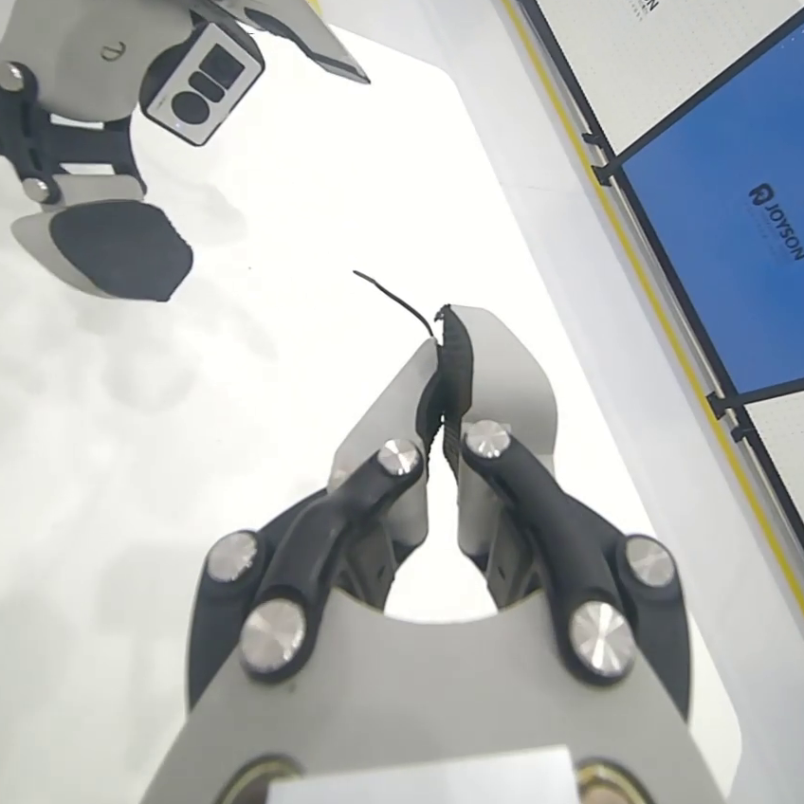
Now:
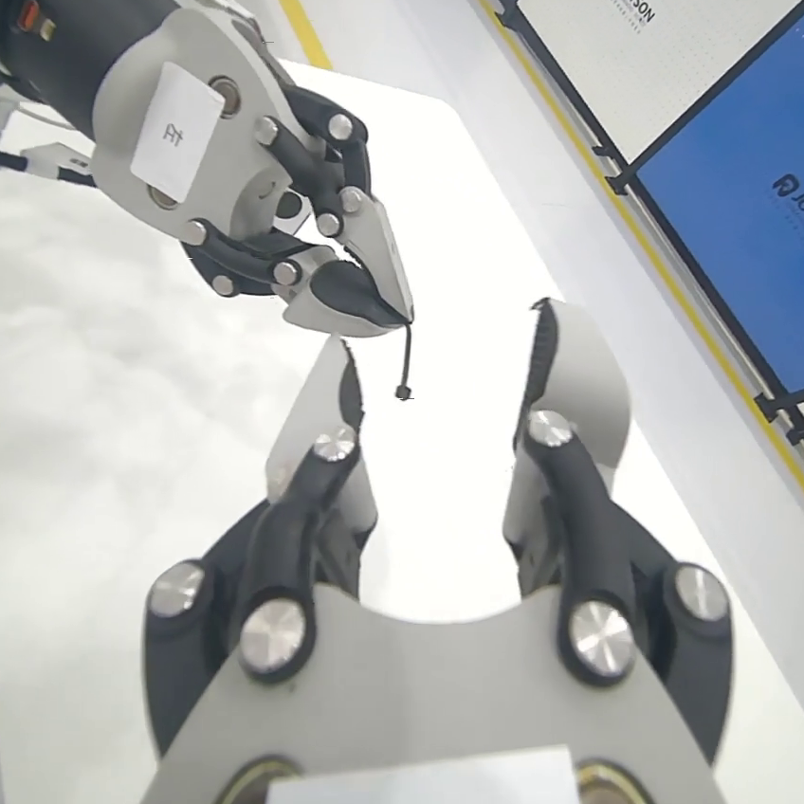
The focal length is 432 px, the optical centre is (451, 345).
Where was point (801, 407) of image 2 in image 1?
[748, 407]
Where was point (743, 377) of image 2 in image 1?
[699, 375]
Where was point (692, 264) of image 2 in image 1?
[665, 262]
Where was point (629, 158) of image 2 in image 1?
[616, 149]
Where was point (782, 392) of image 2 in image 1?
[732, 392]
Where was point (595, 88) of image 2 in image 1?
[591, 73]
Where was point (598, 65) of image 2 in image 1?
[597, 49]
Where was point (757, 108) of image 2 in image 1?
[744, 114]
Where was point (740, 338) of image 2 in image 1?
[701, 338]
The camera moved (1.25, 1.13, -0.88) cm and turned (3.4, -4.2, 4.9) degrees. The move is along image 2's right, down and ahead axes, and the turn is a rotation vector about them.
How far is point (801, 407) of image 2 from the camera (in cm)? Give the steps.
In image 1: (748, 407)
Lens distortion: small
With the camera's turn undone = (748, 407) rotated by (-3.4, 4.2, -4.9) degrees = (806, 409)
Parallax in x = 806 − 801 = 5 px, too small to triangulate
Estimated depth ≈ 190.7 cm
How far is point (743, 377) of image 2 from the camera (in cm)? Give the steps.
In image 1: (699, 375)
Lens distortion: small
With the camera's turn undone = (699, 375) rotated by (-3.4, 4.2, -4.9) degrees = (747, 379)
Parallax in x = 747 − 743 = 4 px, too small to triangulate
Estimated depth ≈ 197.1 cm
